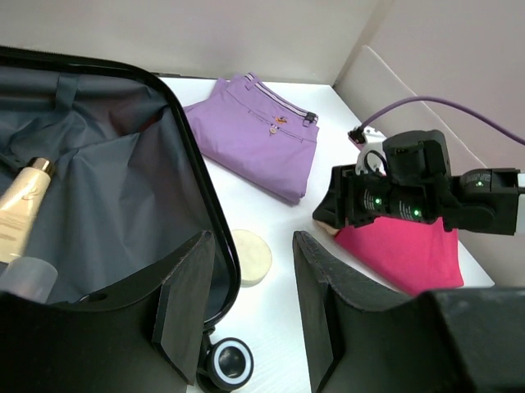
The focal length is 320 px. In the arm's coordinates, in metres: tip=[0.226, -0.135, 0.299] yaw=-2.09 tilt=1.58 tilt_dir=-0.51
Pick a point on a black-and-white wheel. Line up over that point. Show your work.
Black-and-white wheel: at (230, 358)
Going straight down, the gripper lands at: (159, 368)
Offset right in the picture ≈ 0.072 m
Offset up in the picture ≈ 0.009 m
Picture right, in the arm's axes = (cos(yaw), sin(yaw)) = (cos(-2.09), sin(-2.09)) = (-0.496, -0.868)
Picture up, in the arm's axes = (-sin(yaw), cos(yaw)) = (0.868, -0.496)
Move = offset right * picture right + offset up * picture up = 0.072 * (-0.496, -0.868) + 0.009 * (0.868, -0.496) = (-0.028, -0.067) m
Target = tip + move = (0.226, -0.135) + (-0.028, -0.067) = (0.198, -0.202) m
Distance to move = sqrt((-0.028)^2 + (-0.067)^2) = 0.073 m
Lined up to begin with (within 0.02 m)? 0.073 >= 0.02, so no
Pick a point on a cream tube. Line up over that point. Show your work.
Cream tube: at (20, 201)
Going straight down, the gripper lands at: (159, 368)
Offset right in the picture ≈ -0.204 m
Offset up in the picture ≈ 0.165 m
Picture right, in the arm's axes = (cos(yaw), sin(yaw)) = (cos(-2.09), sin(-2.09)) = (-0.496, -0.868)
Picture up, in the arm's axes = (-sin(yaw), cos(yaw)) = (0.868, -0.496)
Move = offset right * picture right + offset up * picture up = -0.204 * (-0.496, -0.868) + 0.165 * (0.868, -0.496) = (0.244, 0.095) m
Target = tip + move = (0.226, -0.135) + (0.244, 0.095) = (0.470, -0.040) m
Distance to move = sqrt(0.244^2 + 0.095^2) = 0.262 m
Lined up to begin with (within 0.02 m)? 0.262 >= 0.02, so no
